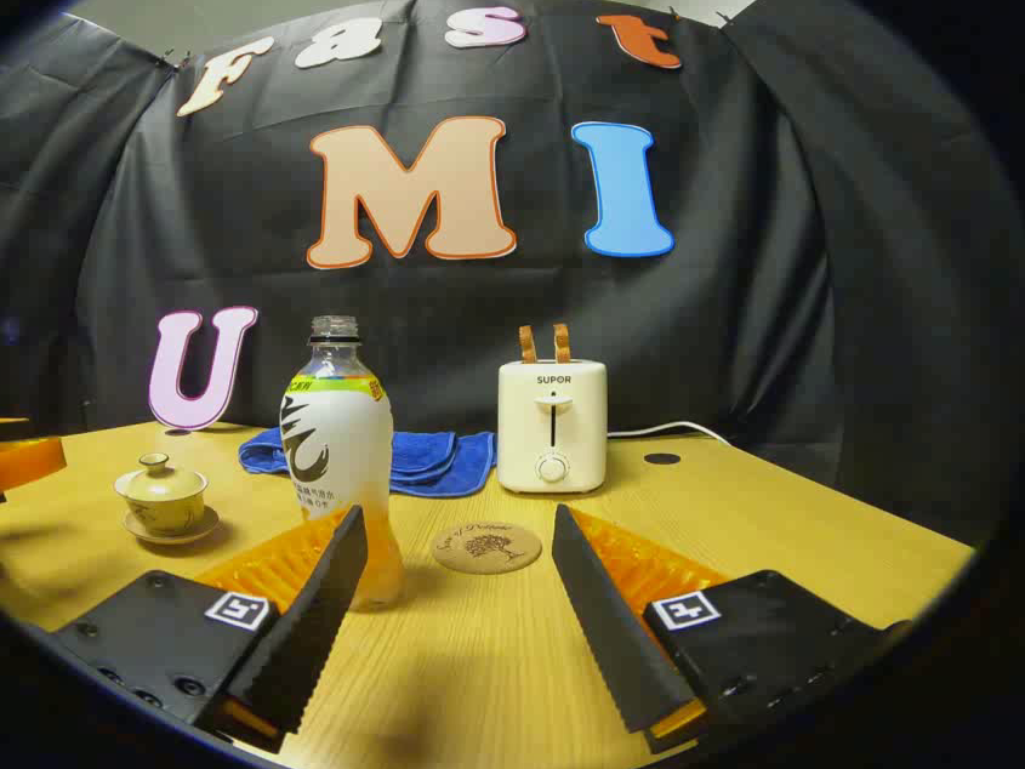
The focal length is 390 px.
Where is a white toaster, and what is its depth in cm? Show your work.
Position in the image: (548, 392)
Endpoints: (497, 426), (605, 426)
Apparent size = 605 - 497 = 108 px
Actual size ≈ 11.6 cm
Distance from the camera = focal length × actual size / apparent size = 390 × 11.6 / 108 = 41.9 cm
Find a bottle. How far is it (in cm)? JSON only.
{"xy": [334, 416], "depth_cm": 17.3}
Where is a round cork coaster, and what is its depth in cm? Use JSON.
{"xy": [490, 546], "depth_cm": 28.5}
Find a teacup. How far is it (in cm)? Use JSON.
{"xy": [160, 489], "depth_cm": 22.8}
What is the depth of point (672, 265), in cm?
56.8
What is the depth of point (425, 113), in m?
0.605
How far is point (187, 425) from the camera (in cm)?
61.7
